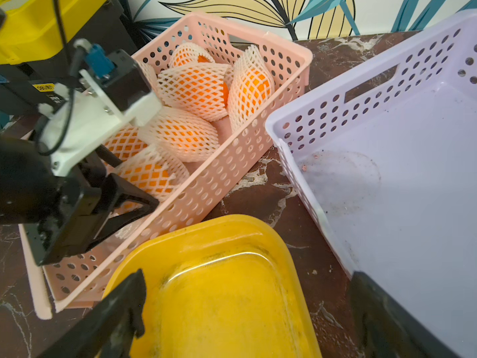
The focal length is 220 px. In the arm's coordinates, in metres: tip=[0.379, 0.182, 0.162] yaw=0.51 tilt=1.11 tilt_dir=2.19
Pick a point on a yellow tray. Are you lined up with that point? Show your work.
Yellow tray: pixel (224, 321)
Spot straight below the gripper: (279, 310)
Error right in the image ≈ -0.053 m
Error up in the image ≈ -0.008 m
Image right, in the arm's axes = (cos(yaw), sin(yaw)) = (cos(0.51), sin(0.51)) = (0.873, 0.488)
Image up, in the arm's axes = (-sin(yaw), cos(yaw)) = (-0.488, 0.873)
Move = error right × image right + error up × image up = -0.053 × (0.873, 0.488) + (-0.008) × (-0.488, 0.873) = (-0.042, -0.033) m
Target = tip + move = (0.379, 0.182) + (-0.042, -0.033) = (0.337, 0.149) m
Length of the move = √((-0.042)² + (-0.033)²) = 0.053 m
Lined up (within 0.02 m)? 0.053 ≥ 0.02, so no
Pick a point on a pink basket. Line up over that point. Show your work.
Pink basket: pixel (208, 194)
Spot straight below the gripper: (279, 310)
Error right in the image ≈ -0.068 m
Error up in the image ≈ 0.101 m
Image right, in the arm's axes = (cos(yaw), sin(yaw)) = (cos(0.51), sin(0.51)) = (0.873, 0.488)
Image up, in the arm's axes = (-sin(yaw), cos(yaw)) = (-0.488, 0.873)
Move = error right × image right + error up × image up = -0.068 × (0.873, 0.488) + 0.101 × (-0.488, 0.873) = (-0.109, 0.055) m
Target = tip + move = (0.379, 0.182) + (-0.109, 0.055) = (0.270, 0.237) m
Length of the move = √((-0.109)² + 0.055²) = 0.122 m
Lined up before the move (within 0.02 m)? 0.122 ≥ 0.02, so no
